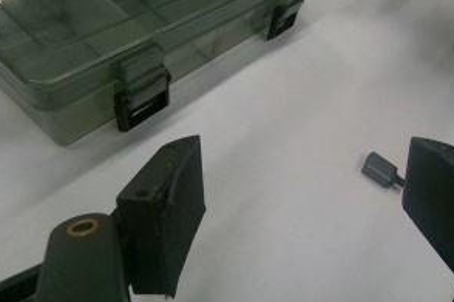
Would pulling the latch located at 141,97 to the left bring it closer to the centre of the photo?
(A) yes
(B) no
(B) no
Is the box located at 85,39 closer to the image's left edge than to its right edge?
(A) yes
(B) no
(A) yes
